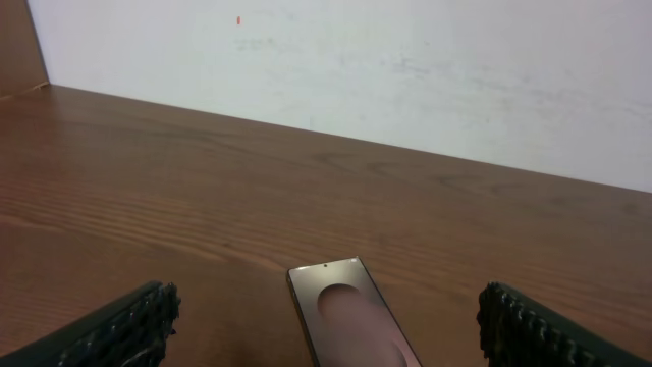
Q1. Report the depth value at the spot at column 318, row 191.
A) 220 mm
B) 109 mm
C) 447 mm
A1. C)

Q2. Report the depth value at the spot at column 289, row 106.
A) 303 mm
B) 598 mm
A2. B)

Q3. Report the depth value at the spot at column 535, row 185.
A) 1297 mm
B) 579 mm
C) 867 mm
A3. B)

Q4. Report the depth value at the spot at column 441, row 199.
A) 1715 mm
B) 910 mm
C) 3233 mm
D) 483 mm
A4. D)

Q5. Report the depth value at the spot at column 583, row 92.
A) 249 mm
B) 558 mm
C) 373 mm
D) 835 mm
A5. B)

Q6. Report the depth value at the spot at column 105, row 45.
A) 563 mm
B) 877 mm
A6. A)

